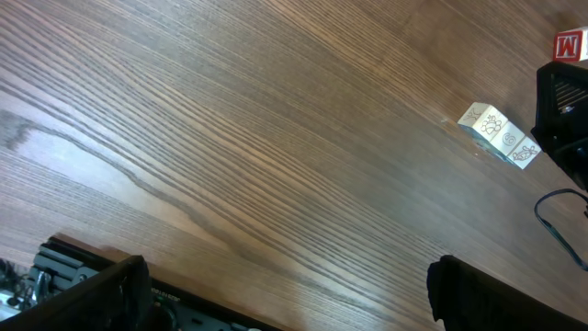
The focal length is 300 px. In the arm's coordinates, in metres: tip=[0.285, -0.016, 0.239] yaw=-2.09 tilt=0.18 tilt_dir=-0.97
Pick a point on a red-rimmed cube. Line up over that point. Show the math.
Red-rimmed cube: pixel (571, 50)
Where the gripper would land: (276, 130)
Offset right in the picture ≈ 0.313 m
Offset up in the picture ≈ 0.091 m
Picture right, in the arm's axes = (cos(yaw), sin(yaw)) = (cos(-2.09), sin(-2.09)) = (-0.496, -0.868)
Picture up, in the arm's axes = (-sin(yaw), cos(yaw)) = (0.868, -0.496)
Move = offset right × picture right + offset up × picture up = 0.313 × (-0.496, -0.868) + 0.091 × (0.868, -0.496) = (-0.076, -0.317) m
Target = tip + move = (0.285, -0.016) + (-0.076, -0.317) = (0.209, -0.333) m
Distance to move = √((-0.076)² + (-0.317)²) = 0.326 m
Lined up before the move (within 0.02 m)? 0.326 ≥ 0.02, so no
